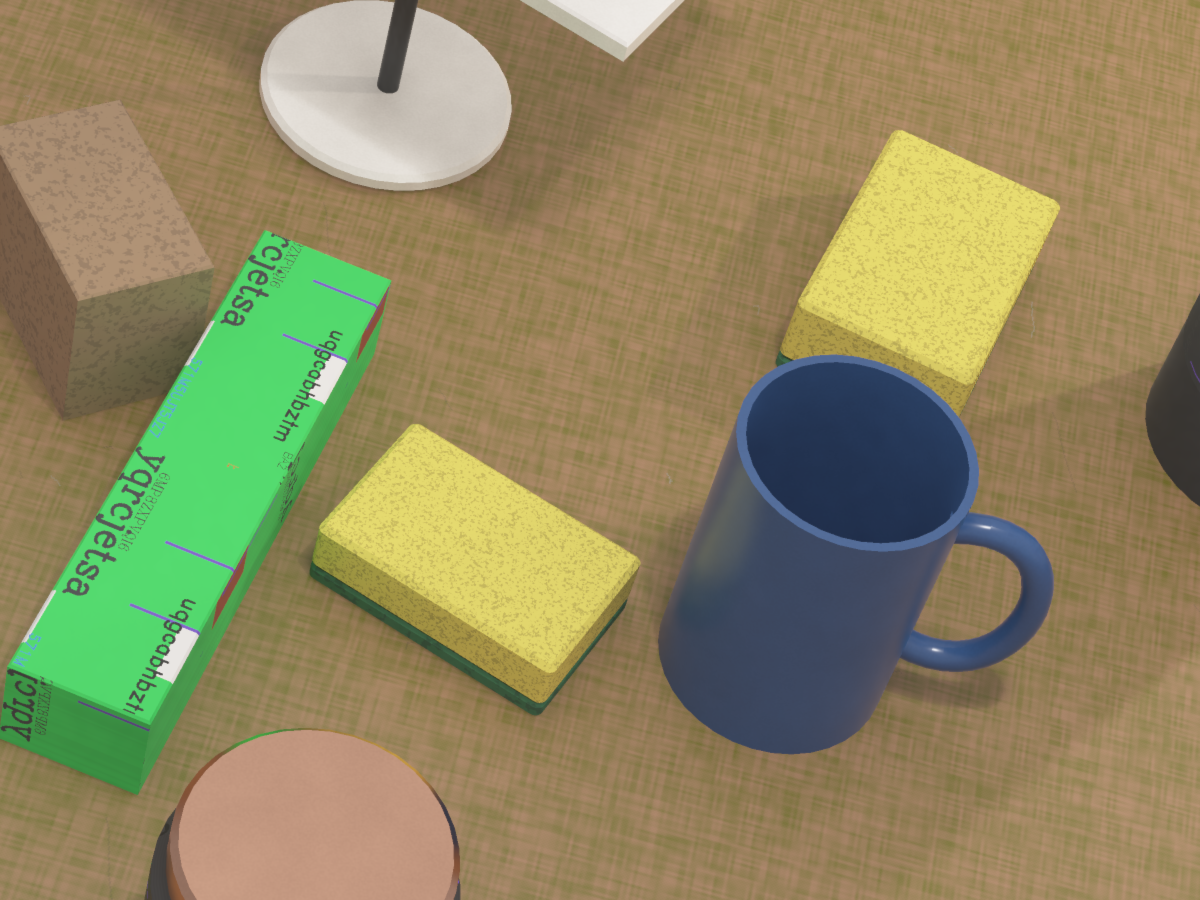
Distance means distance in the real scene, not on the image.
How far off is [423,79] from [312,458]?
184mm

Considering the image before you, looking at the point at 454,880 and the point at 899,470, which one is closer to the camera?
the point at 454,880

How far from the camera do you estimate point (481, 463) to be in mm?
1062

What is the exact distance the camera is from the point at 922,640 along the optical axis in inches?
41.27

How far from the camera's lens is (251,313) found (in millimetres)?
1064

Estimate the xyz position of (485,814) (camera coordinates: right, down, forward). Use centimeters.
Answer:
(-3.5, 11.1, 101.0)

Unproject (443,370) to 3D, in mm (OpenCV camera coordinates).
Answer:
(-53, -27, 1118)

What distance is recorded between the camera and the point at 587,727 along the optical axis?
40.87 inches

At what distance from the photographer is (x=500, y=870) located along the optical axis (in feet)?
3.277

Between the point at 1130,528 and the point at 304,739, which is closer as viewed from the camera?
the point at 304,739

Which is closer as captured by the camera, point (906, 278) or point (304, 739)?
point (304, 739)

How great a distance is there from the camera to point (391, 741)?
102.0cm

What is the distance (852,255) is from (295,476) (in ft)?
0.717

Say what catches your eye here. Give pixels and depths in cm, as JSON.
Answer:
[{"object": "mug", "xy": [816, 601], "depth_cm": 98.6}]

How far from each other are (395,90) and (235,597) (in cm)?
23.8

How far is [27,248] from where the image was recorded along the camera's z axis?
1.057 m

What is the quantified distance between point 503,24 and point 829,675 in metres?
0.329

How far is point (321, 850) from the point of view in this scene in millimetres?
873
